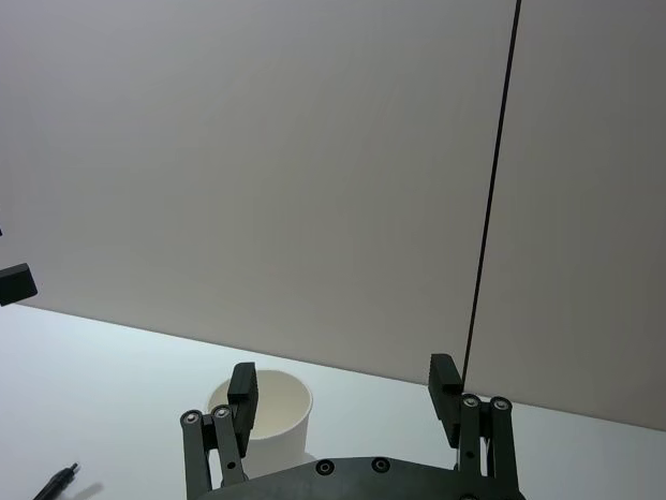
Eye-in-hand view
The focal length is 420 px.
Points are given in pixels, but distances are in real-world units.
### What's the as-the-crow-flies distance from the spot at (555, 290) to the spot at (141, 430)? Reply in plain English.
The spot at (555, 290) and the spot at (141, 430) sit about 485 millimetres from each other.

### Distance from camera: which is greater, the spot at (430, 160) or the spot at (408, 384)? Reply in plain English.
From the camera's viewpoint, the farther of the spot at (430, 160) and the spot at (408, 384) is the spot at (408, 384).

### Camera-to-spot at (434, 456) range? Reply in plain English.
The range from the camera to the spot at (434, 456) is 441 millimetres.

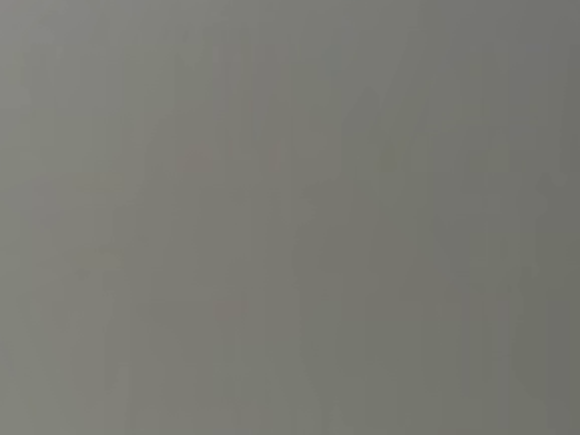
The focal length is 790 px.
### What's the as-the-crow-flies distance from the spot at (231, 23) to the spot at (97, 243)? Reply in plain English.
The spot at (231, 23) and the spot at (97, 243) sit about 117 millimetres from each other.

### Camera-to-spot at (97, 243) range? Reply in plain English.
The range from the camera to the spot at (97, 243) is 360 millimetres.

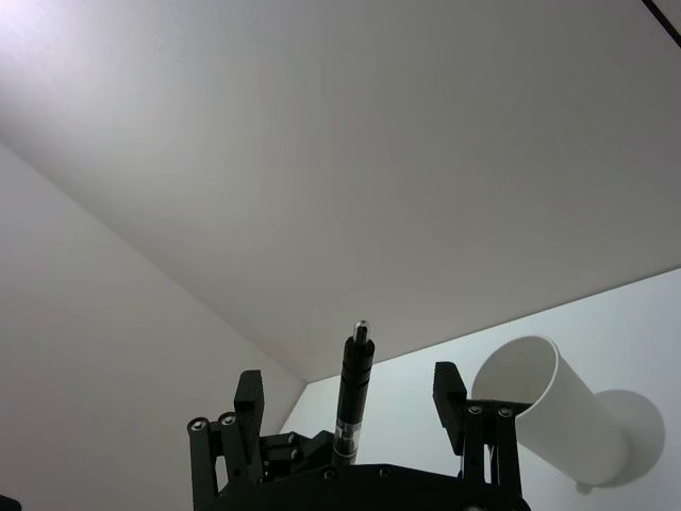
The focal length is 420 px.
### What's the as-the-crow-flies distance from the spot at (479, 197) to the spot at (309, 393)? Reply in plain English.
The spot at (479, 197) and the spot at (309, 393) sit about 704 millimetres from each other.

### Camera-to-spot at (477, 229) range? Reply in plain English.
The range from the camera to the spot at (477, 229) is 519 millimetres.

